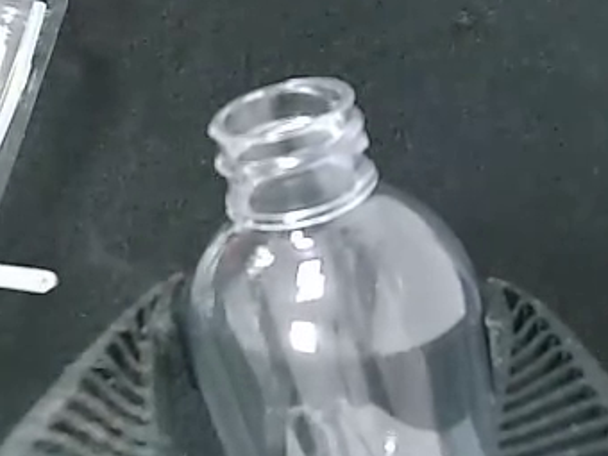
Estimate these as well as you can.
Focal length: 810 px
[request] Check whether the distance from the camera to the point at (29, 6) is below 12 centimeters. True or false?
[reply] False
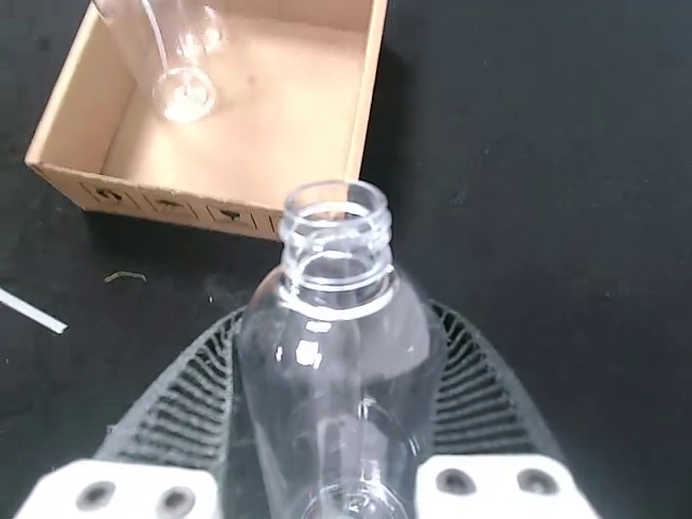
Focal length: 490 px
[request] Check whether the distance from the camera to the cardboard box at (325, 120) is below 70 centimeters. True or false?
[reply] True
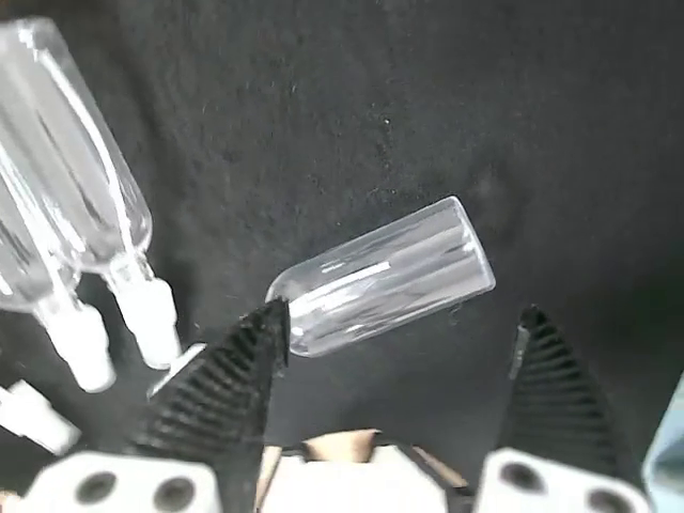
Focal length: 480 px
[request] Check whether the distance from the camera to the point at (308, 130) is below 8 centimeters. True or false?
[reply] False
